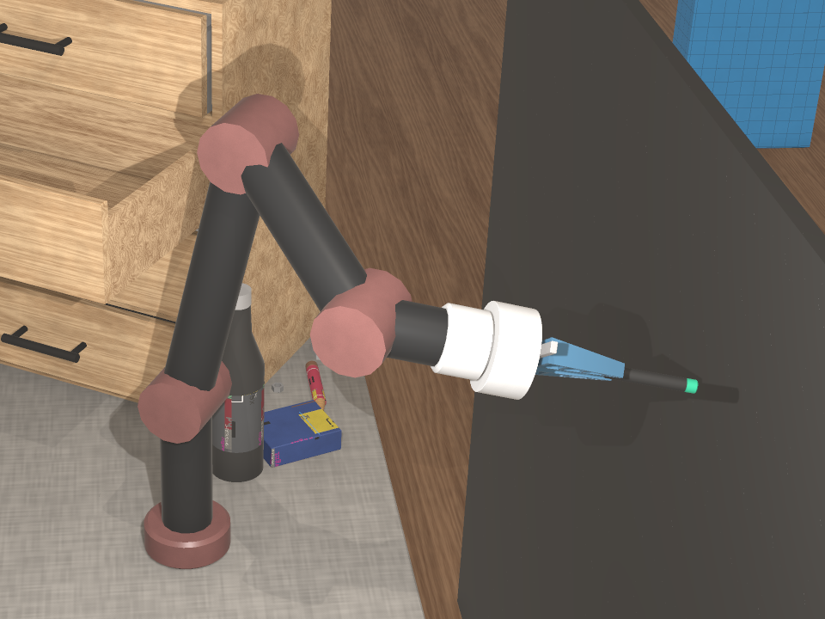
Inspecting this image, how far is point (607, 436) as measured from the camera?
212.3cm

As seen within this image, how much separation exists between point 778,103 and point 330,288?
374.8 cm

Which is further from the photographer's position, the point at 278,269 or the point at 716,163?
the point at 278,269

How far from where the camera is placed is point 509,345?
1481 mm

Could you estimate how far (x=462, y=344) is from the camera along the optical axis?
58.34 inches

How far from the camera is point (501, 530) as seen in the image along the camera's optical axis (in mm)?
2762

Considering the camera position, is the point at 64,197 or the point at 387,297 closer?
the point at 387,297

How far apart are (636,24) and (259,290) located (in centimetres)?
53.4

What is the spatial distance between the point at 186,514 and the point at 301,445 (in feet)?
0.735

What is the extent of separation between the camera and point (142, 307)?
1.964m

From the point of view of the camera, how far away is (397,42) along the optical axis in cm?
567.7

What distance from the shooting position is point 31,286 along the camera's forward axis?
202.7 cm

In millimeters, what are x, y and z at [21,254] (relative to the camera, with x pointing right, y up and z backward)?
(-395, 56, -1727)

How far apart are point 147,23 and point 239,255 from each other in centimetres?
32.9

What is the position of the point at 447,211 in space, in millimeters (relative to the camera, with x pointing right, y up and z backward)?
(93, 262, -4590)

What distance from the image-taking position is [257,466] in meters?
1.923

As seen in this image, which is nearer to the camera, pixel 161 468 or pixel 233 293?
pixel 233 293

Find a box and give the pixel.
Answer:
[298,433]
